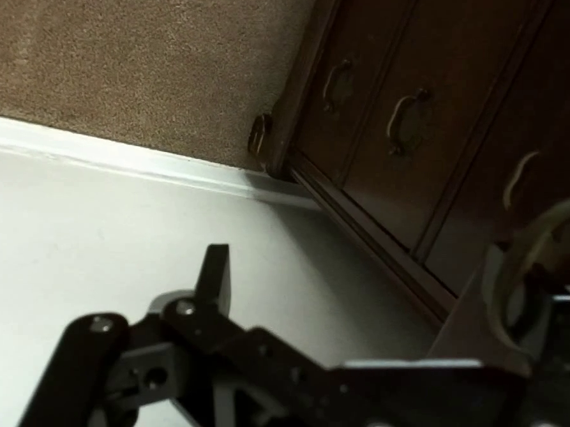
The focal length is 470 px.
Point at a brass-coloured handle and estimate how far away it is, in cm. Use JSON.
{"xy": [516, 170], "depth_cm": 35.5}
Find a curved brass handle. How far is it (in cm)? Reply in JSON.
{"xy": [346, 64], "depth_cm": 61.2}
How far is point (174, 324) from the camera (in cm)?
10.8
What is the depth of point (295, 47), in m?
0.779
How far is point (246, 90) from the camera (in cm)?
78.5
